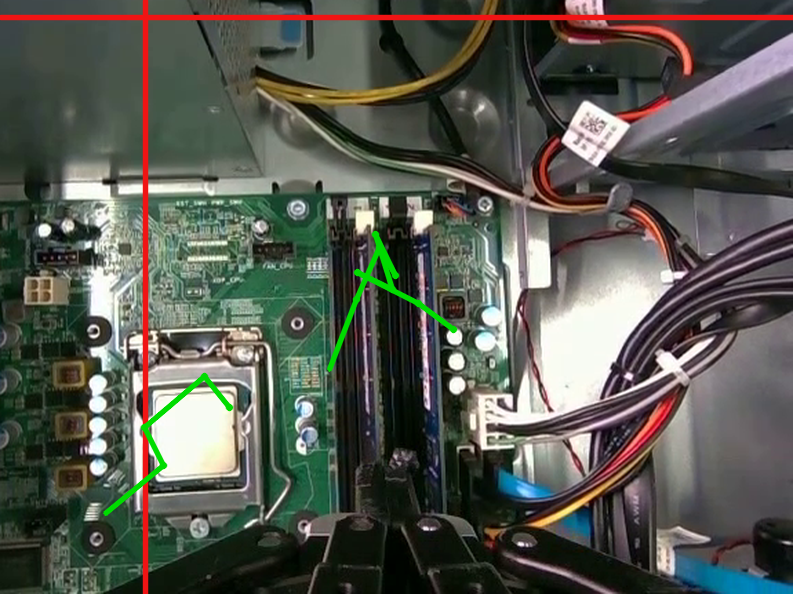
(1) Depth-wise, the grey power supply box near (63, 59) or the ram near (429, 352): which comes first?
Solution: The grey power supply box is closer to the camera.
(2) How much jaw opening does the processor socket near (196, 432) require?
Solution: roughly 0.030 m
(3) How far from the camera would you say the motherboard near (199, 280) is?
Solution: Depth: 0.206 m.
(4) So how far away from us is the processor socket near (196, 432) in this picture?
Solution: It's roughly 0.197 m from the lens.
